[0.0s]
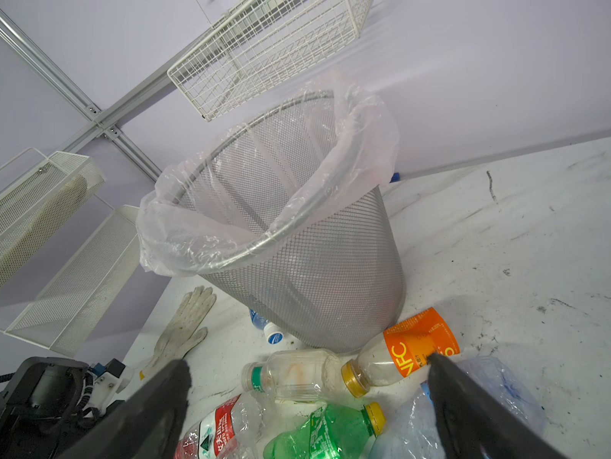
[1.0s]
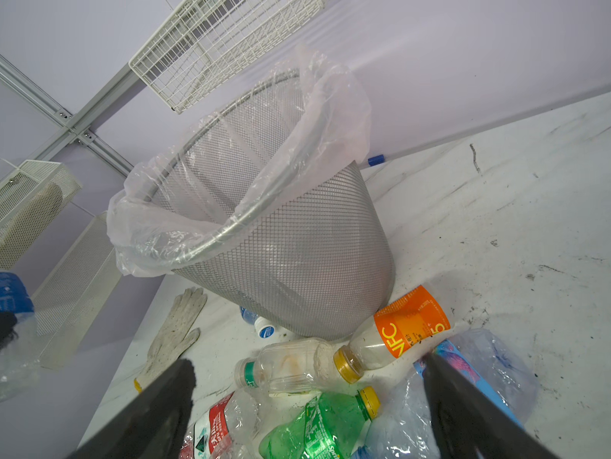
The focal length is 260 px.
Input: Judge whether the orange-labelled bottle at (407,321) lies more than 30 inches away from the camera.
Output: no
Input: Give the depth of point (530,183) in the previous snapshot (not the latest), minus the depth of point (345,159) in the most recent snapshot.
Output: 7.7 inches
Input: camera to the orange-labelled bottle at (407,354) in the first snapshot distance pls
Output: 12.1 inches
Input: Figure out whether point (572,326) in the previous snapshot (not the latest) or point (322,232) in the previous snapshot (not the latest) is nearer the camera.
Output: point (322,232) in the previous snapshot (not the latest)
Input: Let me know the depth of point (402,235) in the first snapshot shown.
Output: 18.8 inches
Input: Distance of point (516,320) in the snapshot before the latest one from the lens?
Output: 12.7 inches
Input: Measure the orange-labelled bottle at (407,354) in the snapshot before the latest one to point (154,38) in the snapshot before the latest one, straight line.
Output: 26.6 inches
